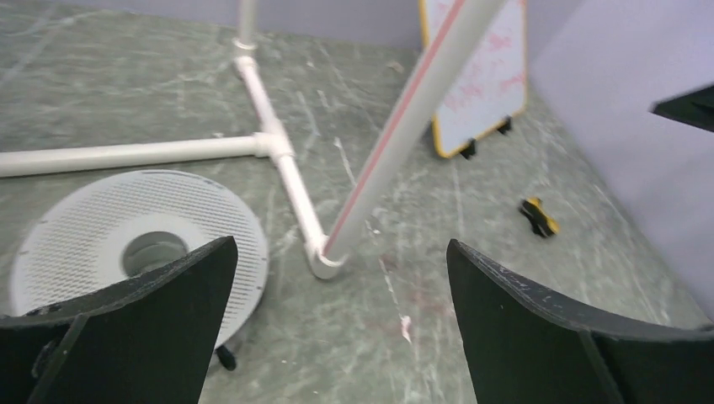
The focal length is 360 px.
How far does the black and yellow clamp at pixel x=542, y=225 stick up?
approx. 2.8 centimeters

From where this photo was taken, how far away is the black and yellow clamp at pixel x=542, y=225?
approx. 60.3 centimeters

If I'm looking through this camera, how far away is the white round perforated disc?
approx. 32.9 centimeters

